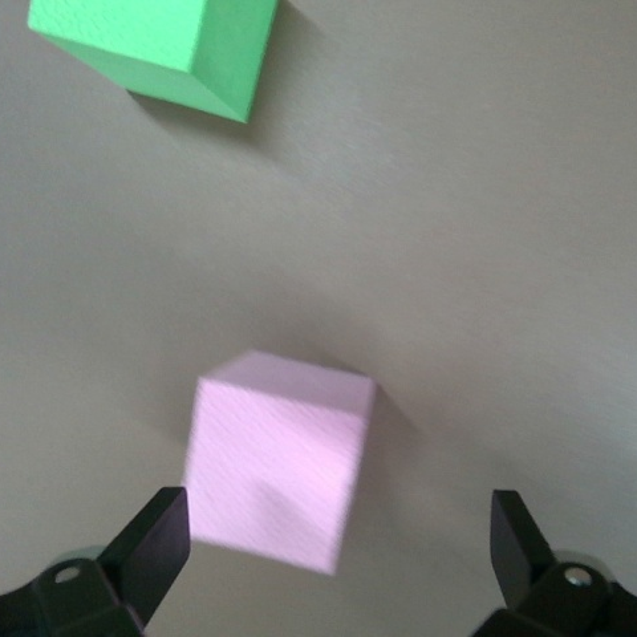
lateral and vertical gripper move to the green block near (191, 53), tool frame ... 5.1 cm left and 15.3 cm up.
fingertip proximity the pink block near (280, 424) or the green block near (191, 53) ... The pink block.
